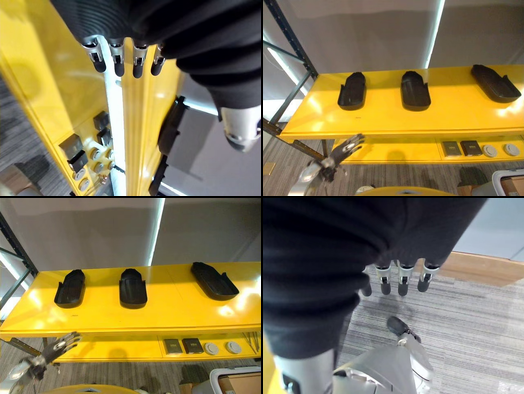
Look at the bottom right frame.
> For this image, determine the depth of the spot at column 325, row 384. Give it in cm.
8.7 cm from the camera.
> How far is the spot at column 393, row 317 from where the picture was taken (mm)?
Around 567 mm.
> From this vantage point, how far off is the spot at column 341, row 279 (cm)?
I'd estimate 6.0 cm.
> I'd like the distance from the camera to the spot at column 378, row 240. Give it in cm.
Depth: 6.8 cm.
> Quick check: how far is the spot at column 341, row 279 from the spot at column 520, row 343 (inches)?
approx 32.3 in
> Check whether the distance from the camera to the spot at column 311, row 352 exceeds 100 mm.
no
